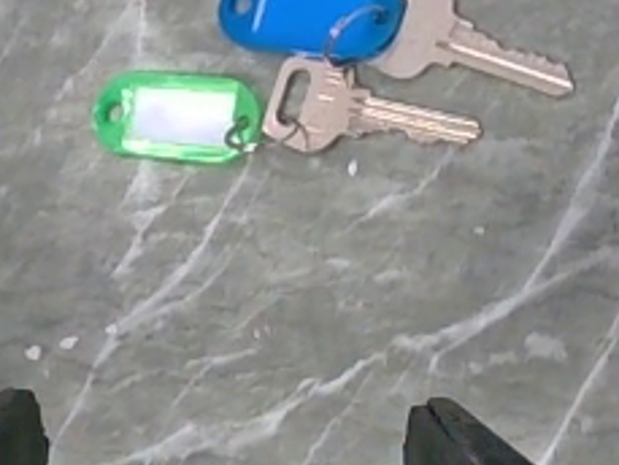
1. Which of the green-tagged key at (150, 112) or the blue-tagged key at (331, 12) does not have the other one to its left, from the camera's view?
the green-tagged key
2. To decrease the gap between the green-tagged key at (150, 112) and the blue-tagged key at (331, 12) by moving only the green-tagged key at (150, 112), do I sweep it left or right in the image?
right
